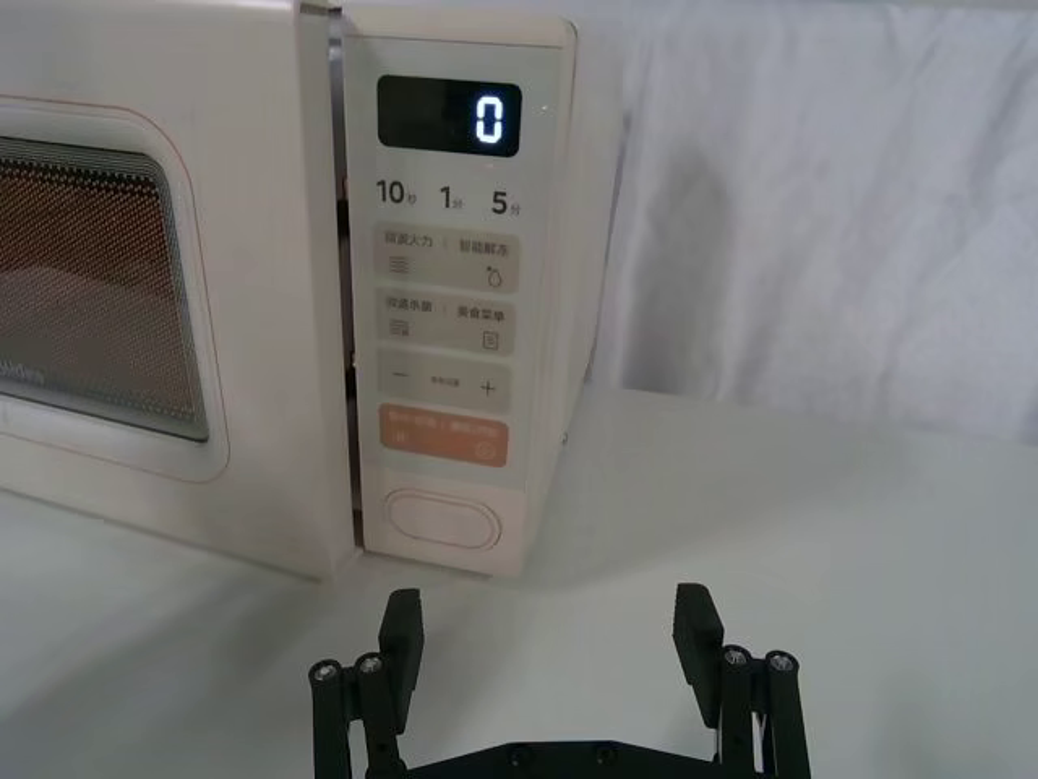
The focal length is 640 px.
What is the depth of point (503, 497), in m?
0.292
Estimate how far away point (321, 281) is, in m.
0.255
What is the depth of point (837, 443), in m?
0.490
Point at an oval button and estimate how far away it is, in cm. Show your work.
Location: (443, 518)
Endpoints: (385, 508), (500, 530)
Apparent span = sqrt((500 - 385)^2 + (530 - 508)^2) = 117 px
Physical span ≈ 5.7 cm
Depth = focal length * physical span / apparent span = 640 * 5.7 / 117 = 31.2 cm
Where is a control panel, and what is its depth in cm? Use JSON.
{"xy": [446, 292], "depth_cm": 25.3}
